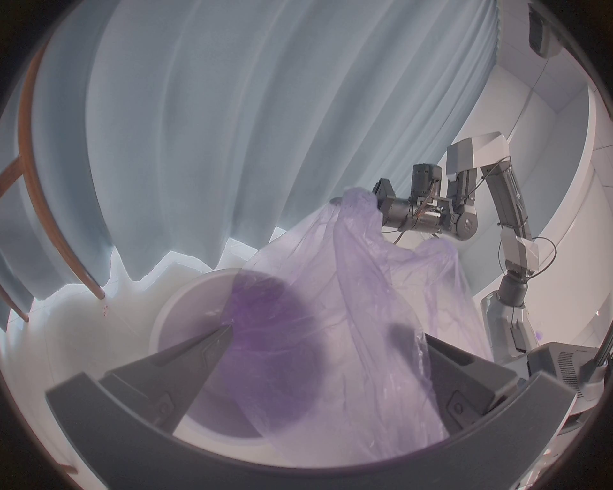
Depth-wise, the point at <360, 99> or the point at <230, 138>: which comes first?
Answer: The point at <230, 138>.
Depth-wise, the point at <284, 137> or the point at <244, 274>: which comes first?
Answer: The point at <244, 274>.
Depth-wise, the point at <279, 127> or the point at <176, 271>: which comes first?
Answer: The point at <279, 127>.
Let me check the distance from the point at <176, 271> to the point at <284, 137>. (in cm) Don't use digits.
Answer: Forty-seven centimetres.
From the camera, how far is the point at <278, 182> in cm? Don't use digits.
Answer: Thirty-nine centimetres.
